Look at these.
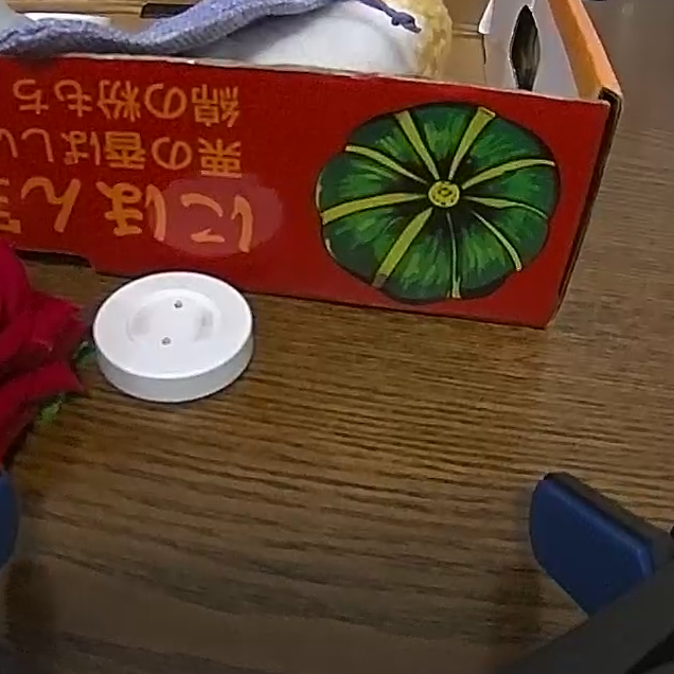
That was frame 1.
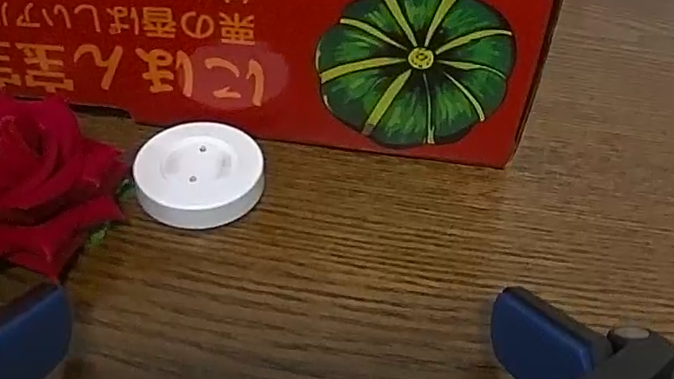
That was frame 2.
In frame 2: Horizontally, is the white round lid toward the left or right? Left
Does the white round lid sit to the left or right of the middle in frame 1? Left
